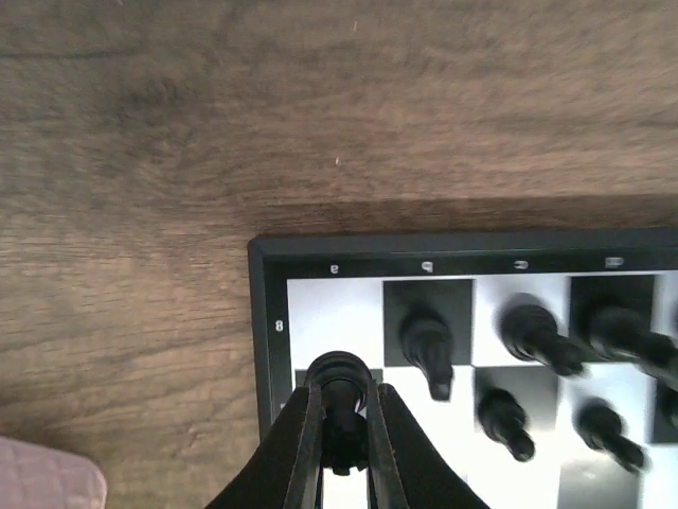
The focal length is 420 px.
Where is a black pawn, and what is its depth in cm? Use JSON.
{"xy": [502, 418], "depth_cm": 14.3}
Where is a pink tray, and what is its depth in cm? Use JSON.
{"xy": [40, 477], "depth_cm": 16.3}
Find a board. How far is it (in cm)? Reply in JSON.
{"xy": [328, 294], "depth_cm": 14.5}
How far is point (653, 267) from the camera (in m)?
0.14
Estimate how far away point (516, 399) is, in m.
0.15
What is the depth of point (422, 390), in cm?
14.9
